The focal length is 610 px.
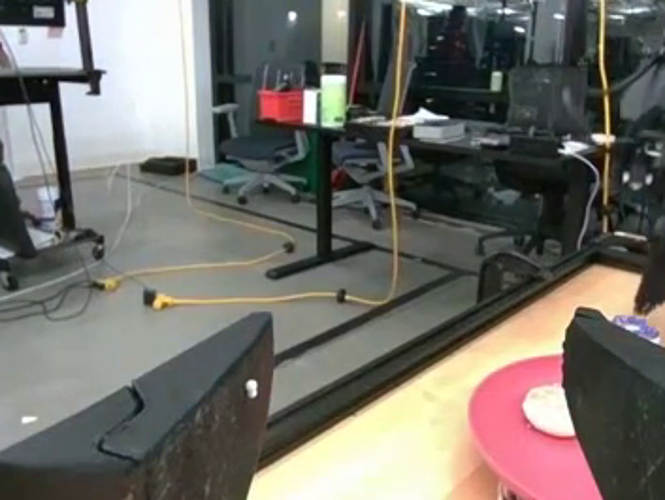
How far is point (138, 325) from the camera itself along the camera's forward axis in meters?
2.603

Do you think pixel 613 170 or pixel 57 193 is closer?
pixel 613 170

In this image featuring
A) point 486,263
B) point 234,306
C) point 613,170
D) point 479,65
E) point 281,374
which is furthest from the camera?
point 479,65

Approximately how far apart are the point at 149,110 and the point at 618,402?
17.105 feet

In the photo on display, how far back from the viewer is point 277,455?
0.403 metres

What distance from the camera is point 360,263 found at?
11.031 feet

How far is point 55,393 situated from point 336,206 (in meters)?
2.332

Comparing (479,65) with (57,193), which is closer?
(57,193)

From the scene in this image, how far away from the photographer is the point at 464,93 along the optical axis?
360.4cm

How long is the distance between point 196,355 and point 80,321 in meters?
2.769

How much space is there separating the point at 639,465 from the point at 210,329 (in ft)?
8.422

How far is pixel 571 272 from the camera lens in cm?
73.4

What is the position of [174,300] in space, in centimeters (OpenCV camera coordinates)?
(-71.9, 23.1, 283.4)

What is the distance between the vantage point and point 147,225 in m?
3.920

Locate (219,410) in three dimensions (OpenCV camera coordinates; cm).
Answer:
(-1.4, 2.0, 7.6)

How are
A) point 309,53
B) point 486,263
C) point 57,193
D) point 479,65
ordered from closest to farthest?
point 486,263, point 57,193, point 479,65, point 309,53

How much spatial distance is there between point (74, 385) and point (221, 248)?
58.82 inches

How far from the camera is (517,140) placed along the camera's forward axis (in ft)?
7.020

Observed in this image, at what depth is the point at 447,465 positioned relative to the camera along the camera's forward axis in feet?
1.299

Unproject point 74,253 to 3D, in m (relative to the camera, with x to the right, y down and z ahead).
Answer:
(-1.410, 0.019, 3.416)

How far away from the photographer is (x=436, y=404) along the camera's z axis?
46.4cm

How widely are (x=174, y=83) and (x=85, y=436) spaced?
5.297 meters

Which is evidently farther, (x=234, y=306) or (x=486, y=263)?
(x=234, y=306)
